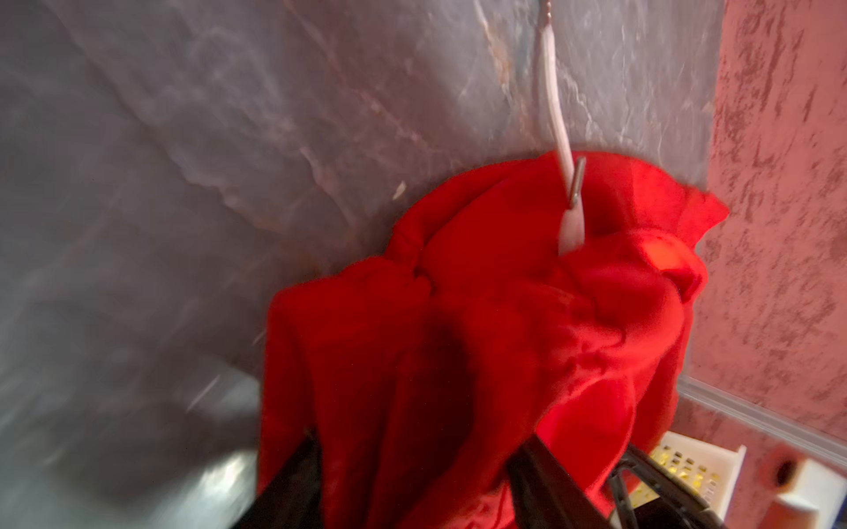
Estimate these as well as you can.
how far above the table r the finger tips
1.0 in
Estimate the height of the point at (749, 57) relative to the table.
0.6 in
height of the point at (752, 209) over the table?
1.6 in
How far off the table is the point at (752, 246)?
1.9 in
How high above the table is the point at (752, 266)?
2.1 in
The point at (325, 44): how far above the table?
0.0 in
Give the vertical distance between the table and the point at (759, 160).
1.5 in
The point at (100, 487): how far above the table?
0.0 in
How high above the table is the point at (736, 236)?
1.2 in
